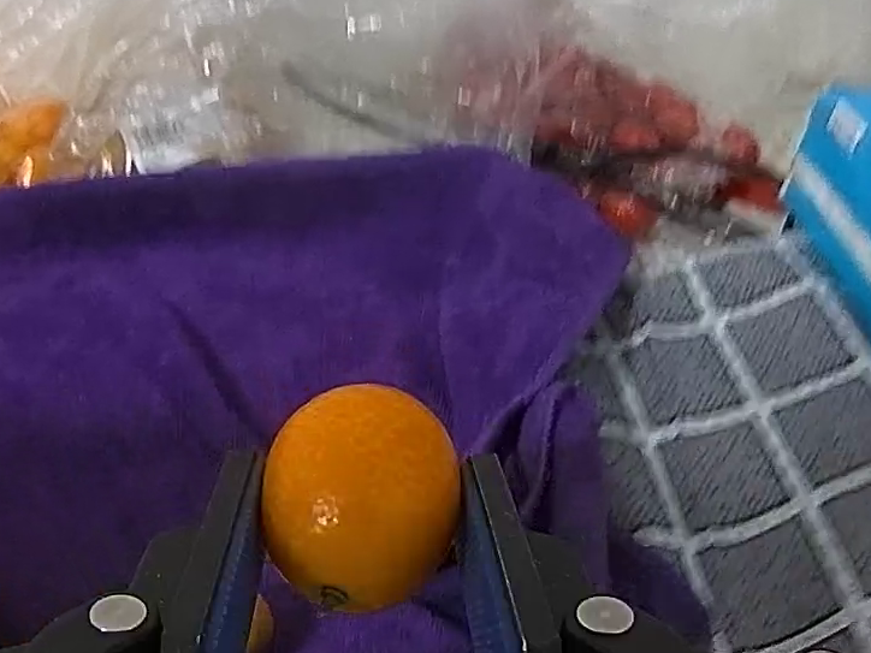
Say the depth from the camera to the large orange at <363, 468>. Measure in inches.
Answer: 4.1
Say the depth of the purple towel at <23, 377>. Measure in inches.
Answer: 10.0
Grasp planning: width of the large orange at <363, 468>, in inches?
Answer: 1.1
